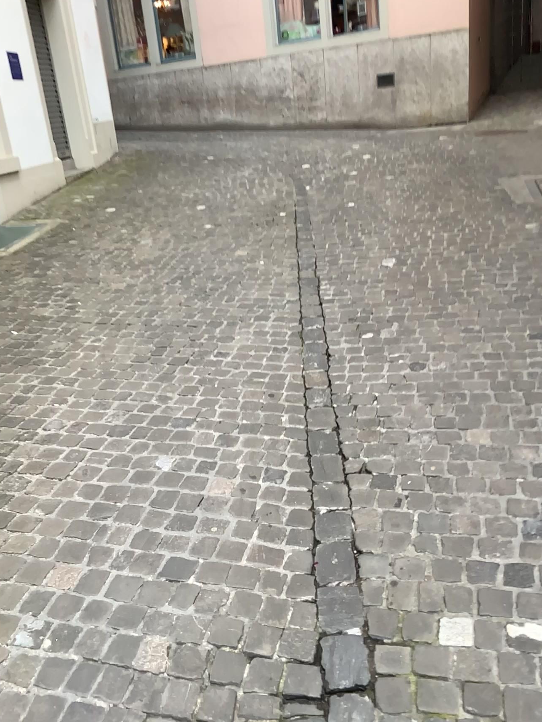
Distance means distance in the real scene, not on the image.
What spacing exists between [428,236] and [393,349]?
1.90 meters

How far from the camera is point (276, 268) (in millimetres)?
4766

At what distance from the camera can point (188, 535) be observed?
7.40ft

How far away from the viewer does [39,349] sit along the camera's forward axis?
12.2 feet

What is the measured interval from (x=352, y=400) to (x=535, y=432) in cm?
78

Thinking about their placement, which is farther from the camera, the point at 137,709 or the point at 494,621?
the point at 494,621

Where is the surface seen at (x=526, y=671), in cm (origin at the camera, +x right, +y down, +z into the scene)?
(63, 76, 165)

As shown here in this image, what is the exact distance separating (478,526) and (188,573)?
930 mm

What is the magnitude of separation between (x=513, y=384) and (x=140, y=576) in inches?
69.2

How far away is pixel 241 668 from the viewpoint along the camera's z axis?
1.78 meters

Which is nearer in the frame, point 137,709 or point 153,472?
point 137,709

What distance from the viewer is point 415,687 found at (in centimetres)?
167

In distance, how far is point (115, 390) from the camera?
10.5 ft

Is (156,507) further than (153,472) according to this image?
No

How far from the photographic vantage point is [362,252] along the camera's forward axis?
16.0 feet

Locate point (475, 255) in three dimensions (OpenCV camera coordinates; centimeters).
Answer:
(137, -71, 448)

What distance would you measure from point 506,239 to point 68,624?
3.87 m

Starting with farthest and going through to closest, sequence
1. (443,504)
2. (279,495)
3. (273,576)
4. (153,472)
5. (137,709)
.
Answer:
1. (153,472)
2. (279,495)
3. (443,504)
4. (273,576)
5. (137,709)

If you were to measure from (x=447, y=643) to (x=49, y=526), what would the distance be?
137 centimetres

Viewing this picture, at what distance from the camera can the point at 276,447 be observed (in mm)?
2697

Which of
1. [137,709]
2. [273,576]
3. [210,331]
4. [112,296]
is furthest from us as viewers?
[112,296]

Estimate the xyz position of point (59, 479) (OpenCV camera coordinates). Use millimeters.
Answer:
(-820, 457, 2586)

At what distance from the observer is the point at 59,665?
1816 millimetres
